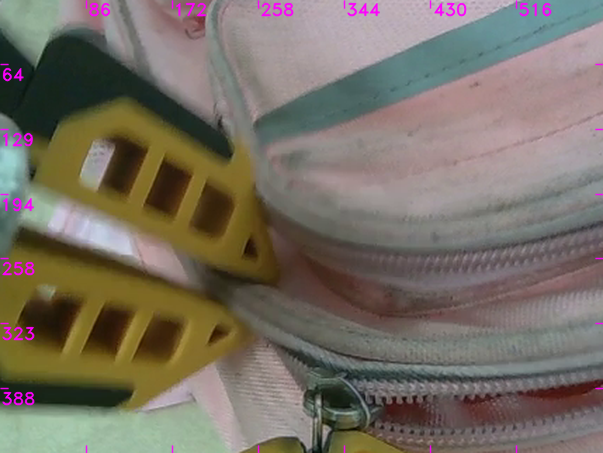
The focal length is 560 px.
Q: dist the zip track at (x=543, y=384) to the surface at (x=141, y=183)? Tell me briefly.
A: The estimated distance from the surface at (x=141, y=183) to the zip track at (x=543, y=384) is 7.7 centimeters.
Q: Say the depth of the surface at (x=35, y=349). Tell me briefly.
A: Along the camera's viewing axis, the surface at (x=35, y=349) is 9.3 centimeters out.
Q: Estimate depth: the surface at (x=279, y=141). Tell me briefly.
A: The surface at (x=279, y=141) appears at a camera distance of 12.6 centimeters.
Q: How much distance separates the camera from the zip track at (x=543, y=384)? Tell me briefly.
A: From the lens, the zip track at (x=543, y=384) is about 8.7 centimeters away.
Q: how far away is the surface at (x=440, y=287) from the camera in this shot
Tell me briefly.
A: Relative to the camera, the surface at (x=440, y=287) sits at a depth of 10.0 centimeters.
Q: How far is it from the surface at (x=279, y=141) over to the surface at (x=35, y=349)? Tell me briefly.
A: The 3D distance between the surface at (x=279, y=141) and the surface at (x=35, y=349) comes to 6.5 centimeters.
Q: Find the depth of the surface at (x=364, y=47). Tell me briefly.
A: The surface at (x=364, y=47) sits 13.3 centimeters from the camera.
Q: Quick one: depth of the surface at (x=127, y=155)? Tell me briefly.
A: The range from the camera to the surface at (x=127, y=155) is 10.1 centimeters.
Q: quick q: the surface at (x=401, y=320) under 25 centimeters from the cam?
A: Yes
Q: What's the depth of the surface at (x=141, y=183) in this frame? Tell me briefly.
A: The distance from the camera to the surface at (x=141, y=183) is 10.1 centimeters.
